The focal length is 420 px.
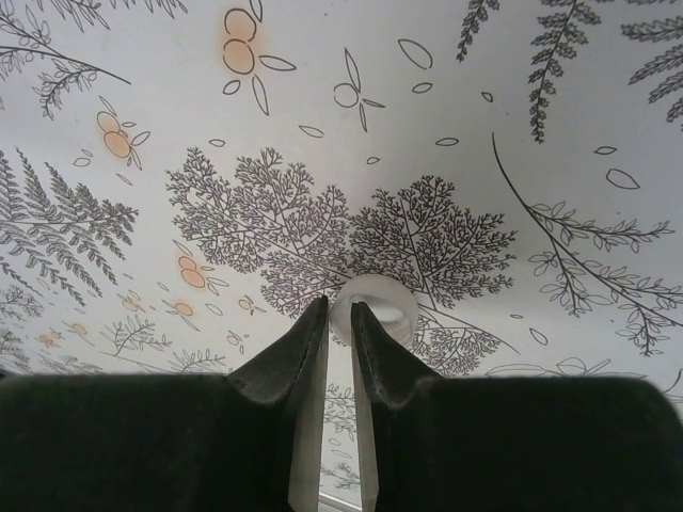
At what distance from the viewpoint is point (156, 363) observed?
23.3 centimetres

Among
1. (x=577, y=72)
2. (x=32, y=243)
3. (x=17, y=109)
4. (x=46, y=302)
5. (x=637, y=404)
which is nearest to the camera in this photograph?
(x=637, y=404)

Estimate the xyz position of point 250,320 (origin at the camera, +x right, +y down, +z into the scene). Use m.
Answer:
(-0.041, 0.029, 0.183)

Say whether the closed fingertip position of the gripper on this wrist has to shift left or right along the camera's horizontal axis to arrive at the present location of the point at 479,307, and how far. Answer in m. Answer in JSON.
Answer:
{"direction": "right", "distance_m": 0.047}

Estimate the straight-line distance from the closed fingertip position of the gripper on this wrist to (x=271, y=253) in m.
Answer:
0.03

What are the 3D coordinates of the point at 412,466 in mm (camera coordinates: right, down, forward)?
(8, 25, 49)

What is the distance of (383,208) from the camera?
0.13m

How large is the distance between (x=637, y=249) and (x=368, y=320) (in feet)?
0.25

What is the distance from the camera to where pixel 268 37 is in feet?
0.36

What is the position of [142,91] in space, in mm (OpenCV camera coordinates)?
(-63, -51, 130)

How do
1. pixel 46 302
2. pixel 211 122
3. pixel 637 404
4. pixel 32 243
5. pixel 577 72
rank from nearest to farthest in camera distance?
pixel 637 404
pixel 577 72
pixel 211 122
pixel 32 243
pixel 46 302

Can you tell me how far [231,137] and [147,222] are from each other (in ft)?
0.20

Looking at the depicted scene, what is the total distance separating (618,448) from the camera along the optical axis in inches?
1.23

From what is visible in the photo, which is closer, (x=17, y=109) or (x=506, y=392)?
(x=506, y=392)

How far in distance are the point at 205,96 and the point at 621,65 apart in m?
0.11

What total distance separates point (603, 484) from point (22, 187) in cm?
21.7

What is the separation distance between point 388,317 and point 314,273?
0.103 feet

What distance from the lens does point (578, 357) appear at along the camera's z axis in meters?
0.14

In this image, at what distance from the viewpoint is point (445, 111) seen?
0.11 m

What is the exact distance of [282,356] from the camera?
9.2cm

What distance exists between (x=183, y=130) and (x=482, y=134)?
0.09 meters

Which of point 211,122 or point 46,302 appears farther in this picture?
point 46,302

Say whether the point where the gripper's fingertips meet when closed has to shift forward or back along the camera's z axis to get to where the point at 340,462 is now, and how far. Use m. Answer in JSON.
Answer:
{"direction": "forward", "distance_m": 0.088}

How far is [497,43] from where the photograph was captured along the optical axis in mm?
94

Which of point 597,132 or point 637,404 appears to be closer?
point 637,404

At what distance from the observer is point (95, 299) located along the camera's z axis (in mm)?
212

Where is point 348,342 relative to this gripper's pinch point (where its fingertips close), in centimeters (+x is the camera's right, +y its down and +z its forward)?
(0.4, 1.6, 1.7)
